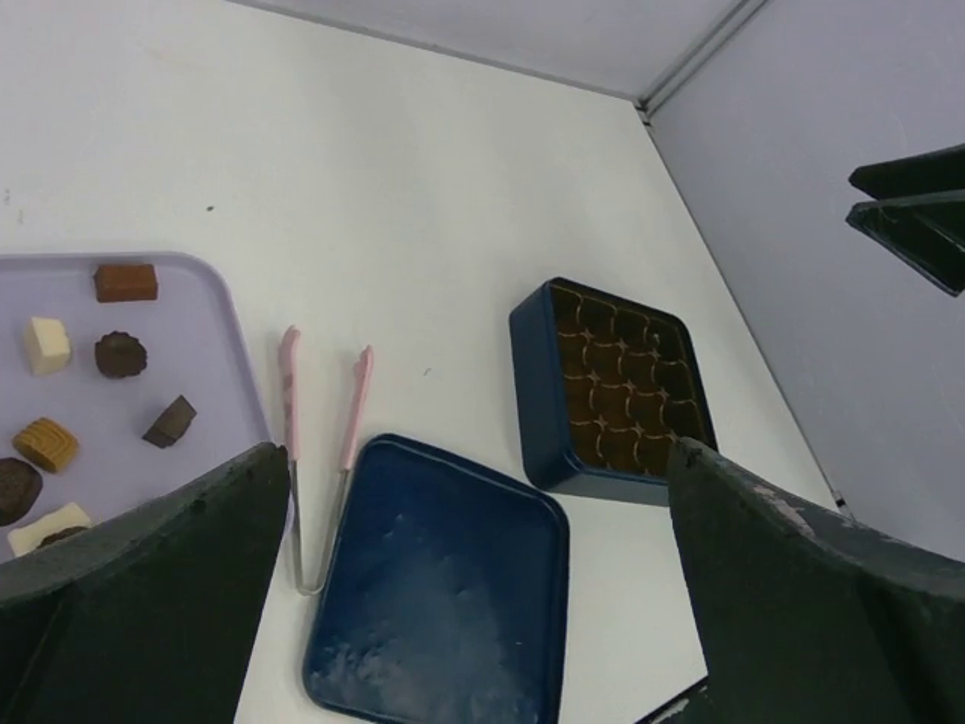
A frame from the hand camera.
If a box is put right beside the blue lid at pixel x=439, y=625 on its right-hand side in the picture, is it horizontally closer to the chocolate at pixel x=5, y=486 than the blue lid at pixel x=439, y=625 is?
No.
If this photo were flipped left-to-right, would the chocolate at pixel x=5, y=486 be to the left or right of the blue lid at pixel x=439, y=625?
Right.
